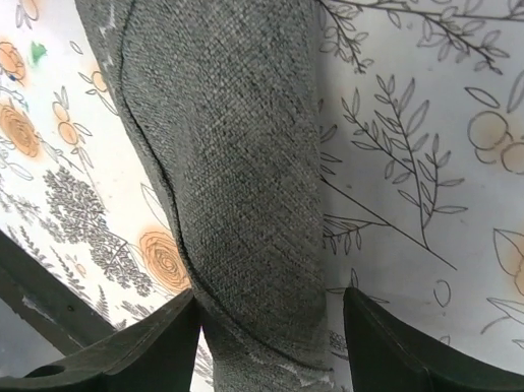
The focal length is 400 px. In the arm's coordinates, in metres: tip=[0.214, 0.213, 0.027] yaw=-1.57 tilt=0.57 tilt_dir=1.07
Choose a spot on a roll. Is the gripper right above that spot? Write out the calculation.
Roll: at (246, 181)
Going straight down, the gripper lands at: (272, 297)
Error right in the image ~ 0.000 m
Error up in the image ~ 0.053 m
Image right, in the arm's axes = (cos(yaw), sin(yaw)) = (cos(-1.57), sin(-1.57)) = (0.001, -1.000)
Image up, in the arm's axes = (-sin(yaw), cos(yaw)) = (1.000, 0.001)
Move = error right * image right + error up * image up = 0.000 * (0.001, -1.000) + 0.053 * (1.000, 0.001) = (0.053, 0.000) m
Goal = tip + move = (0.214, 0.213) + (0.053, 0.000) = (0.267, 0.213) m
Distance to move = sqrt(0.053**2 + 0.000**2) = 0.053 m
Lined up (within 0.02 m)? 0.053 >= 0.02, so no
